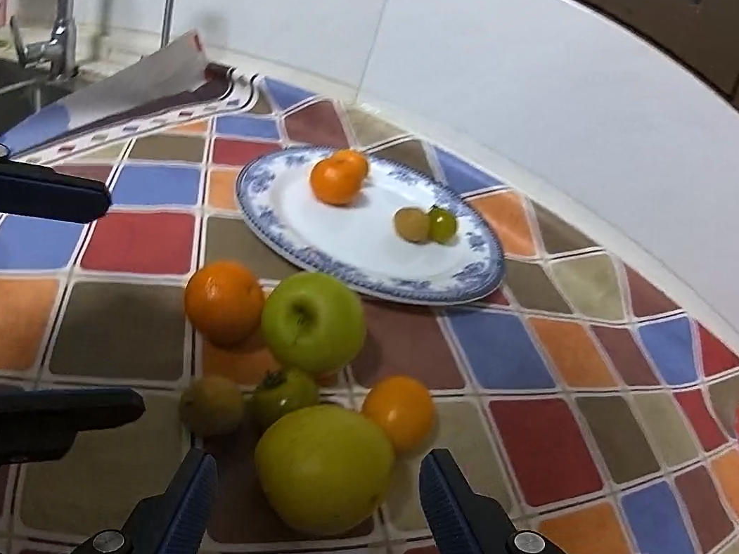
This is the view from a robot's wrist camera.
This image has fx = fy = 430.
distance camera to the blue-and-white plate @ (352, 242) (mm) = 306
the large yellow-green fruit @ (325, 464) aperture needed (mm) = 46
